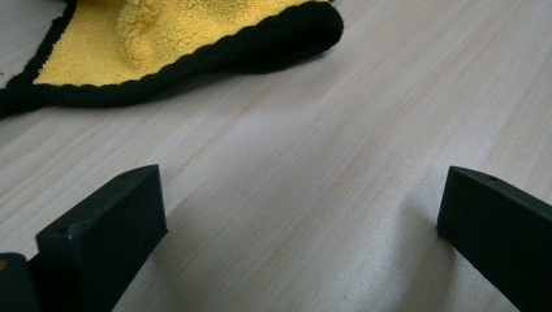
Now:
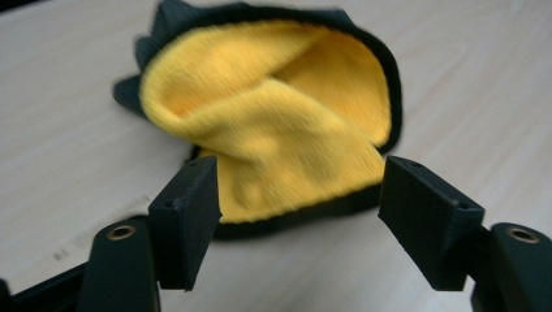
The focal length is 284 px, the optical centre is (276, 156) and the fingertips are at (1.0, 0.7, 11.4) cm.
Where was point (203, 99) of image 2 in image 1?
out of view
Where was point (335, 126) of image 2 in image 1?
out of view
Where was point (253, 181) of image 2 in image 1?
[139, 30]
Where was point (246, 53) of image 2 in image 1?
out of view
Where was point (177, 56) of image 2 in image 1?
out of view
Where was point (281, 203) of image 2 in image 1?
[178, 51]
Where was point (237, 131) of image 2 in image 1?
out of view
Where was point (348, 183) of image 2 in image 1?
[263, 11]
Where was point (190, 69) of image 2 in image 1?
out of view
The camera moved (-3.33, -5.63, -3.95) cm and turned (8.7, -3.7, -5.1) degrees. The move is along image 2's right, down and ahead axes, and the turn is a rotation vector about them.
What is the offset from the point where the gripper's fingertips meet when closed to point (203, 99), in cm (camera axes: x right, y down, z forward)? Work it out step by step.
In image 1: out of view, so can't triangulate
Depth: about 16.4 cm
Right of the camera = (x - centre x) * depth / focal length = (203 - 276) * 16.4 / 284 = -4.2 cm
Down from the camera = (y - centre y) * depth / focal length = (99 - 156) * 16.4 / 284 = -3.3 cm
Offset = (right, down, depth) - fingertips = (-4.2, -3.3, 16.4) - (1.0, 0.7, 11.4) = (-5.2, -4.0, 5.0) cm
Would closing now pinch that exact spot? no
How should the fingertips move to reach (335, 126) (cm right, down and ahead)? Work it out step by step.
In image 1: out of view, so can't triangulate
Depth: about 15.9 cm
Right of the camera = (x - centre x) * depth / focal length = (335 - 276) * 15.9 / 284 = 3.3 cm
Down from the camera = (y - centre y) * depth / focal length = (126 - 156) * 15.9 / 284 = -1.7 cm
Offset = (right, down, depth) - fingertips = (3.3, -1.7, 15.9) - (1.0, 0.7, 11.4) = (2.3, -2.4, 4.5) cm
Would closing now pinch that exact spot? no
